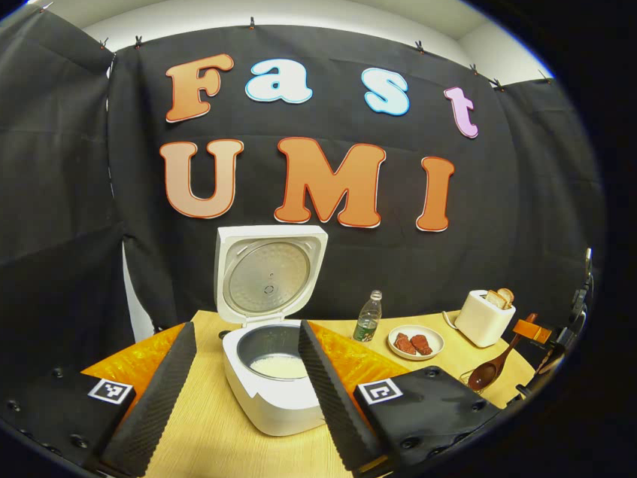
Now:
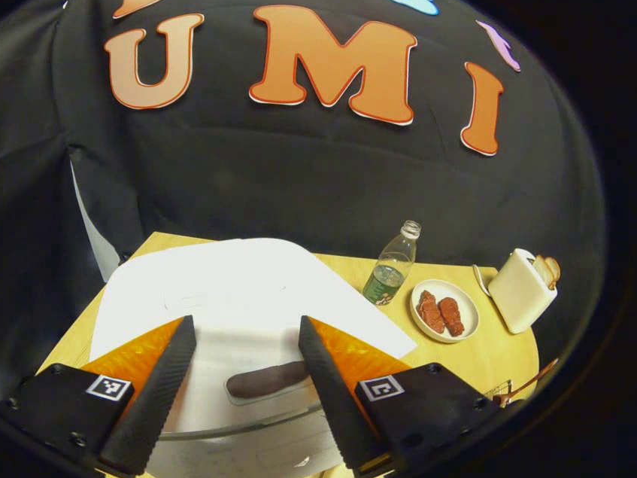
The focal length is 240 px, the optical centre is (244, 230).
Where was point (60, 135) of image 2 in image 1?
[117, 224]
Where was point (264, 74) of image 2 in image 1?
[284, 200]
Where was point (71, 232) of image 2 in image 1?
[117, 303]
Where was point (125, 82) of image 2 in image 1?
[179, 191]
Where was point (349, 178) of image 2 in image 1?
[338, 267]
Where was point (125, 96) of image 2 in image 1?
[178, 204]
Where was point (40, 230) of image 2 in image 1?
[97, 299]
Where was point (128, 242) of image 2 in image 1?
[164, 318]
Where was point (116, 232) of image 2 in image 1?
[155, 310]
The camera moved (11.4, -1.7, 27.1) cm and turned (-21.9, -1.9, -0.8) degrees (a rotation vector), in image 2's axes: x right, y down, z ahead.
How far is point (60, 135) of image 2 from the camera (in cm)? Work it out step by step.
In image 1: (117, 224)
Lens distortion: too large to triangulate
Depth ≈ 56.4 cm
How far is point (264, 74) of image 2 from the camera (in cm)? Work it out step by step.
In image 1: (284, 200)
Lens distortion: too large to triangulate
Depth ≈ 39.9 cm
